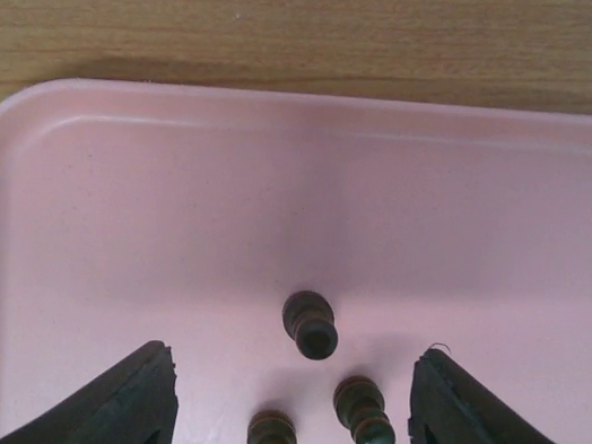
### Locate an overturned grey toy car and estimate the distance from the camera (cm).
I'd need a view that shows the overturned grey toy car, and this one doesn't.

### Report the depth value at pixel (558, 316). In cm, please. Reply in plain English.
The estimated depth of pixel (558, 316) from the camera is 14.6 cm.

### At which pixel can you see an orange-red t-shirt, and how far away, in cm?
There isn't an orange-red t-shirt in this view.

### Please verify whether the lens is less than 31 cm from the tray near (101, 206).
Yes.

